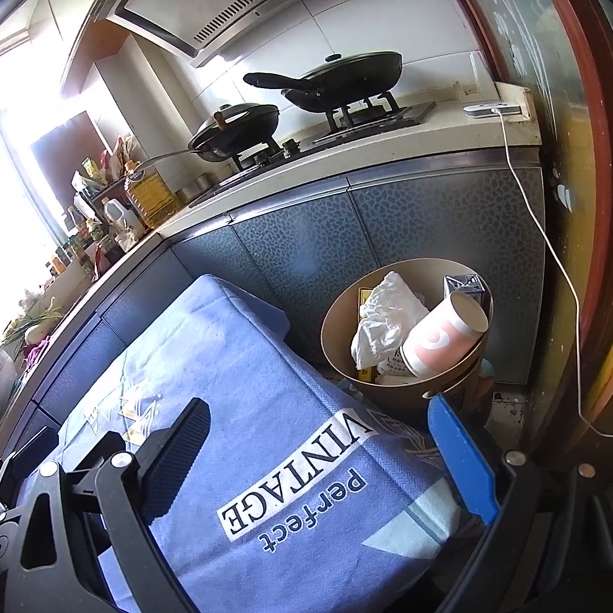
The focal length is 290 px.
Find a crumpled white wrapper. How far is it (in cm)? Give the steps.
Pixel: (384, 318)
Edge pixels: (359, 306), (402, 342)
Apparent size = √((402 − 359)² + (342 − 306)²) = 56 px
Physical size ≈ 6.7 cm
Distance from the camera = focal length × physical size / apparent size = 290 × 6.7 / 56 = 34.7 cm
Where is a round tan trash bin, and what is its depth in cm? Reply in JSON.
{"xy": [335, 340], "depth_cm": 37.6}
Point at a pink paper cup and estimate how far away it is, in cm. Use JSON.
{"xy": [441, 337], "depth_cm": 26.9}
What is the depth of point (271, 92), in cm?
87.0
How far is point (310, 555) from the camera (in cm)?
16.2
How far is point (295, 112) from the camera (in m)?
0.918
